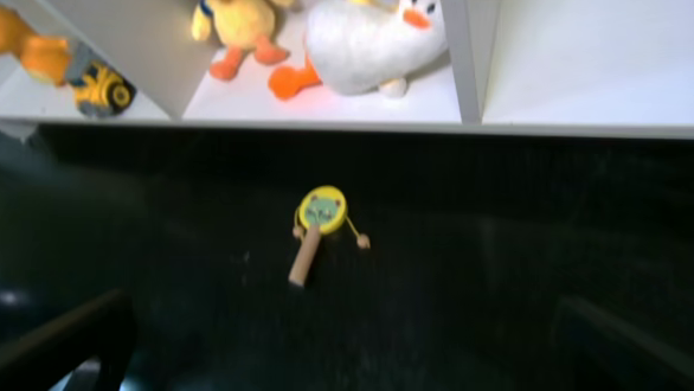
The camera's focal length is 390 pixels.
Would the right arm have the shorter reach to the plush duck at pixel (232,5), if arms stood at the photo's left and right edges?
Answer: No.
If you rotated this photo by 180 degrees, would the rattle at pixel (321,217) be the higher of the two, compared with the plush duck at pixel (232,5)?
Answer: Yes.
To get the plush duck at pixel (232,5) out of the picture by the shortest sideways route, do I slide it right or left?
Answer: Left.
